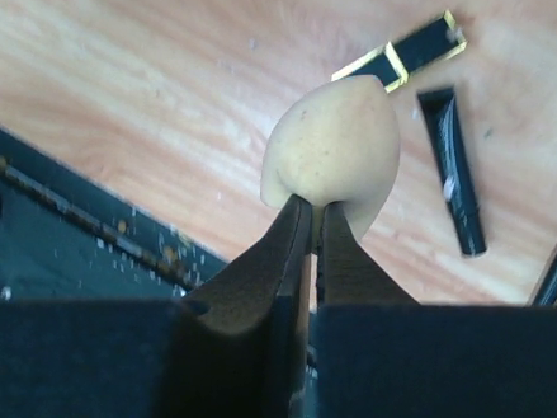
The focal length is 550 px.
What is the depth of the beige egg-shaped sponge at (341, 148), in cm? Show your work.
Physical size ≈ 3.5 cm
Opposite edges: (277, 124), (397, 170)
Size in pixels = √((397 − 277)² + (170 − 124)²) = 129 px
Depth = focal length × physical size / size in pixels = 550 × 3.5 / 129 = 14.9 cm
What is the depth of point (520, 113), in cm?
30.9
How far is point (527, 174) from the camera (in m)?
0.31
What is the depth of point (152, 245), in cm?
39.2
